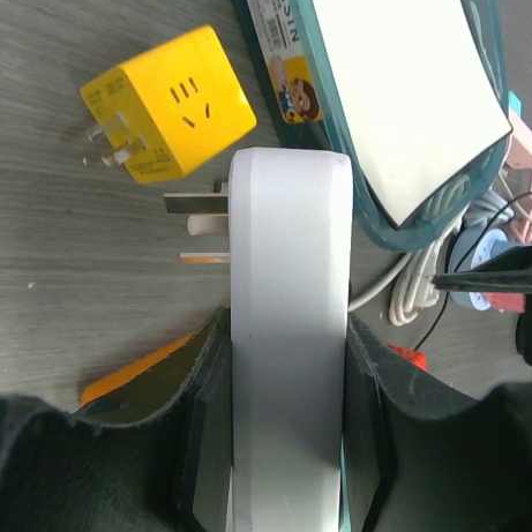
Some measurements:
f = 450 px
Looking at the picture, what's the actual width of the yellow cube plug?
Answer:
7.9 centimeters
How far away does the yellow cube plug sit from the point where this was shot?
Answer:
22.1 centimeters
